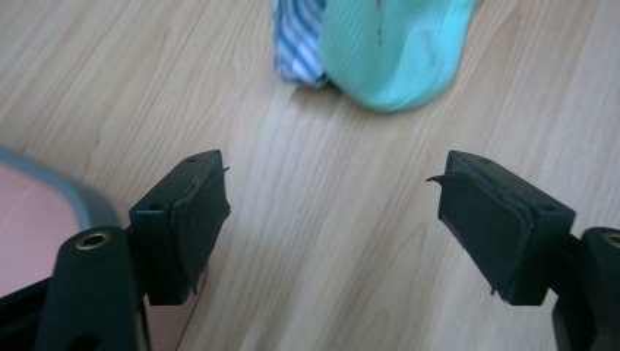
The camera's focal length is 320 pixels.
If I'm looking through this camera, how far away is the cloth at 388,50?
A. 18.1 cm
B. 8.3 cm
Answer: A
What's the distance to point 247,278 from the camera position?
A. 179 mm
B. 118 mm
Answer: A
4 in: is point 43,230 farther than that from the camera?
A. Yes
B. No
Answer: A
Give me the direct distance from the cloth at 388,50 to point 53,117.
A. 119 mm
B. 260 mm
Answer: B
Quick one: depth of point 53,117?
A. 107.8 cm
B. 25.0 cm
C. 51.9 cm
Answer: B
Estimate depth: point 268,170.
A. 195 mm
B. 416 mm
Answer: A
